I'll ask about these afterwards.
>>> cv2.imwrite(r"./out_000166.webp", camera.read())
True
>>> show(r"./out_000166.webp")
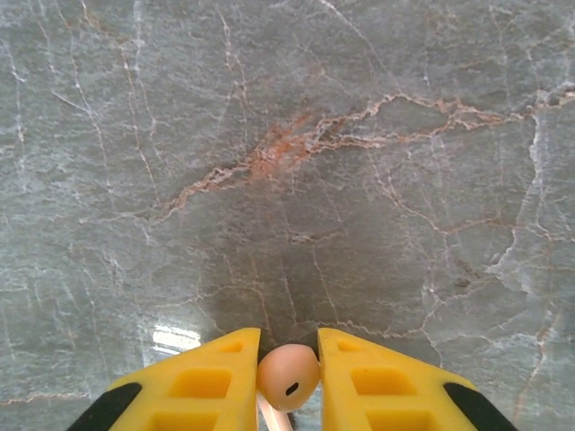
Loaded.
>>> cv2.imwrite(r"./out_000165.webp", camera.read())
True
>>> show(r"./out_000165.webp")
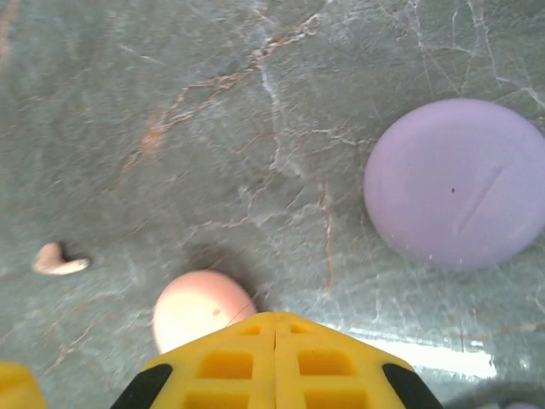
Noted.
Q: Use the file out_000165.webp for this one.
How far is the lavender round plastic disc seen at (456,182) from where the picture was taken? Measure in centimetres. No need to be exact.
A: 9
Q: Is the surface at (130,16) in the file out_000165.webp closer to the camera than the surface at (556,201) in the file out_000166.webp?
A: no
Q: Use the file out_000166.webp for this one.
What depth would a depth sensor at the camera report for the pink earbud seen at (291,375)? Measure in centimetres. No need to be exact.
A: 9
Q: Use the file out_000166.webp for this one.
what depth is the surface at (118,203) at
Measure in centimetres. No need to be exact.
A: 9
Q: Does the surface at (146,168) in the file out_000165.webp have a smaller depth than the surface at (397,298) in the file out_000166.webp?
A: no
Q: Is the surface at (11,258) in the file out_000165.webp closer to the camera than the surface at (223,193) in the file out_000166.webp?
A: no
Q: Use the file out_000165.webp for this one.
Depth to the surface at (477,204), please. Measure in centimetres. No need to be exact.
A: 9
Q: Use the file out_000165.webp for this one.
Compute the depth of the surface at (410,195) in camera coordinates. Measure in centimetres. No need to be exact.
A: 9
